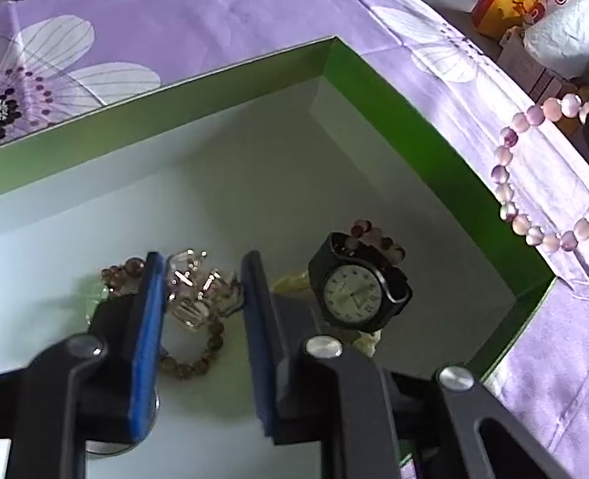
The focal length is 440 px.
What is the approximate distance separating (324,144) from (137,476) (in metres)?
0.245

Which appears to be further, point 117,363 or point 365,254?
point 365,254

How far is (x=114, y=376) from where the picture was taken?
76 mm

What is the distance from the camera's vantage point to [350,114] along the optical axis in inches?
11.46

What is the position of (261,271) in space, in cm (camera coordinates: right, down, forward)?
(-0.8, 0.8, 11.6)

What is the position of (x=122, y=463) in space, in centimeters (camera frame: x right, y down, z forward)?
(-7.5, 11.3, 18.3)

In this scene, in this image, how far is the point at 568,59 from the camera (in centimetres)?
99.6

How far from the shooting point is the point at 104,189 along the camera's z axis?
0.789 feet

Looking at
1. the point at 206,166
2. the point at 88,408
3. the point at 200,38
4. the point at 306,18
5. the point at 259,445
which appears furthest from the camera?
the point at 306,18

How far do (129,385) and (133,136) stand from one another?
0.174m

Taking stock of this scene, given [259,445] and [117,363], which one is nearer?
[117,363]

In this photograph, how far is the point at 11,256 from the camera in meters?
0.210

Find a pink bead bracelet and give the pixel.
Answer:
(548, 167)

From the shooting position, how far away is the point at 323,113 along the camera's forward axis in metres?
0.311

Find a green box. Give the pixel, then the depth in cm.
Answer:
[425, 133], 24.9 cm

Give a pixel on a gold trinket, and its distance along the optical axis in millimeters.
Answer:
[198, 292], 132 millimeters

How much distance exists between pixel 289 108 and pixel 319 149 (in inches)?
1.42

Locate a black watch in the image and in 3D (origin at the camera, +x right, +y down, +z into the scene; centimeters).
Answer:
[357, 289], at (2.9, 2.3, 20.3)

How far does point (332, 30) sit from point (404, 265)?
247mm

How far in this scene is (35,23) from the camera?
11.73 inches

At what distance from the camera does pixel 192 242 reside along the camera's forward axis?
0.249 meters
